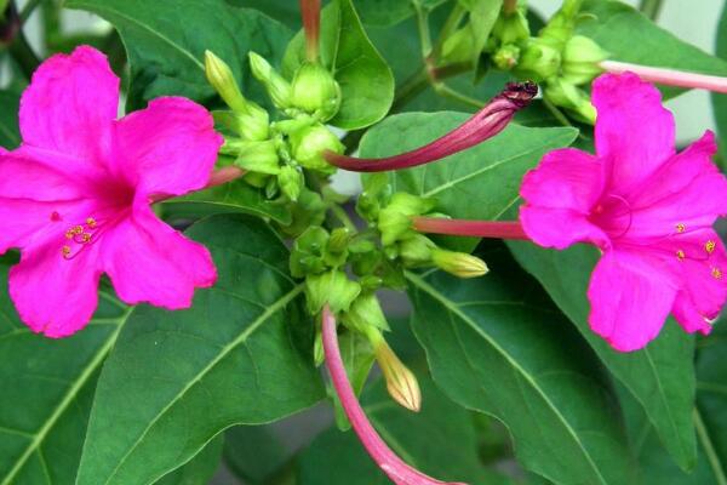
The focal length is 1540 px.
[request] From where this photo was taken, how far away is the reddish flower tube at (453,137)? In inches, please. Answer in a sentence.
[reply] The reddish flower tube at (453,137) is at a depth of 7.3 in.
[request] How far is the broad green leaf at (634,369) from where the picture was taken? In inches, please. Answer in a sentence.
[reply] The broad green leaf at (634,369) lies at roughly 8.8 in from the camera.
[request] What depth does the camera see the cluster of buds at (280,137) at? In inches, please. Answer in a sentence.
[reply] The range from the camera to the cluster of buds at (280,137) is 8.1 in.
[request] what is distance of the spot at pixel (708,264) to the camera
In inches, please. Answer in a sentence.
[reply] From the viewpoint of this photo, the spot at pixel (708,264) is 8.1 in away.
